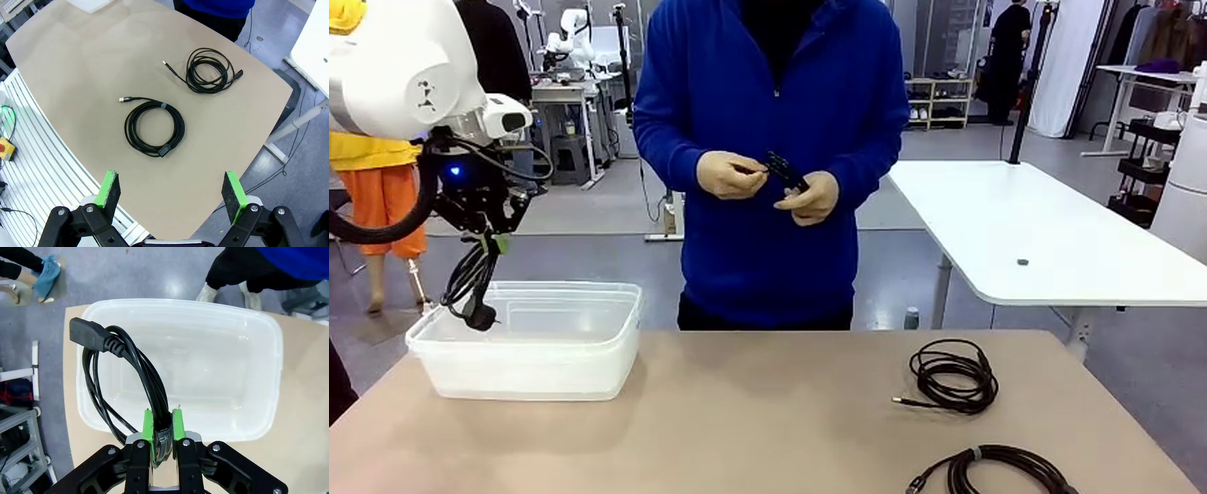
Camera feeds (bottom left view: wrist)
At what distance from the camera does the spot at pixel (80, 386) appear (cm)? 28.1
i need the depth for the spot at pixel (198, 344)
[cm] 37.0
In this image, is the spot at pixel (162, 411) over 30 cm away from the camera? No.
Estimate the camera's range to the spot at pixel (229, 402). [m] 0.380
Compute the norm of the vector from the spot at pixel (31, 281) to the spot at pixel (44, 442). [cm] 141.2
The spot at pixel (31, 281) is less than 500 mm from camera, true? No.
